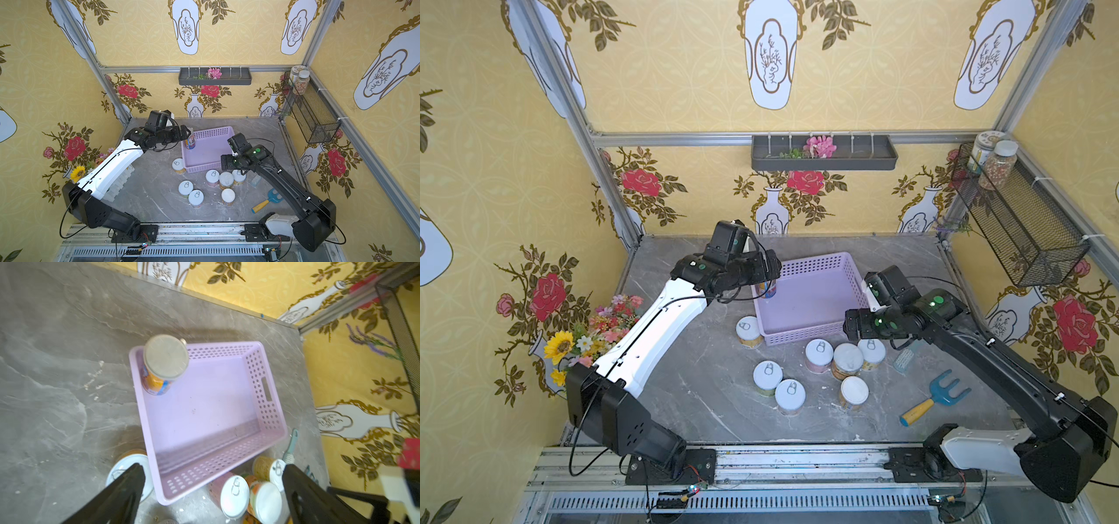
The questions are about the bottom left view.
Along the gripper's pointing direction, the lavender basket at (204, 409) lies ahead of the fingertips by 25.9 cm.
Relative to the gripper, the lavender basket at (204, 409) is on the left.
